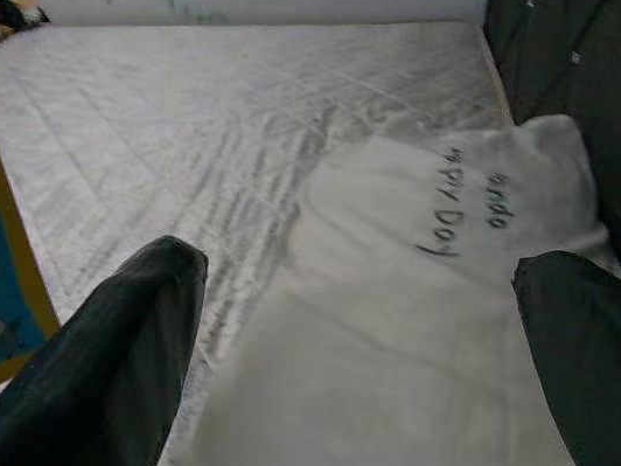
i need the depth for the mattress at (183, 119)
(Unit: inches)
36.2in.
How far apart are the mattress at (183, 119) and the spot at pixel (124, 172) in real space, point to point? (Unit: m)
Around 0.183m.
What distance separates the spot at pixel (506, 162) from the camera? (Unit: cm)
Close to 45.4cm.
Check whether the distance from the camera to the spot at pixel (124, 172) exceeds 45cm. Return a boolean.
True
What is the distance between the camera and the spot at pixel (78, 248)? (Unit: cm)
Depth: 65.7cm.
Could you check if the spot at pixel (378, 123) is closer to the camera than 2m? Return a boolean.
True
